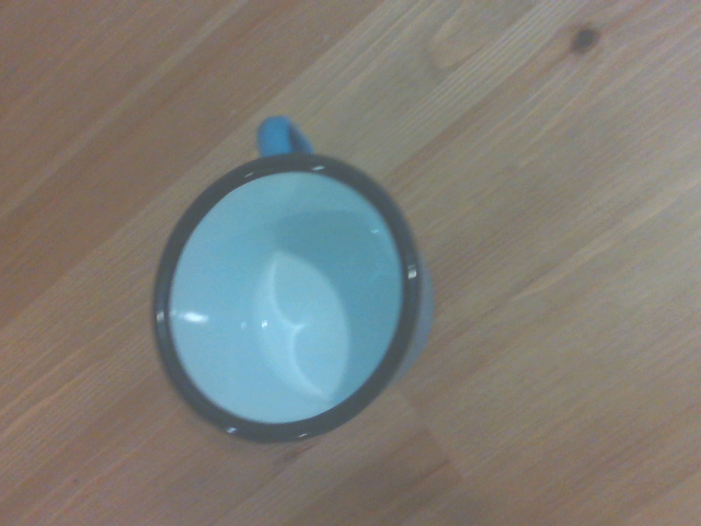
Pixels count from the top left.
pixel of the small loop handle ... x=284, y=136
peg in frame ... false
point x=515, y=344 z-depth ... 27.2 cm
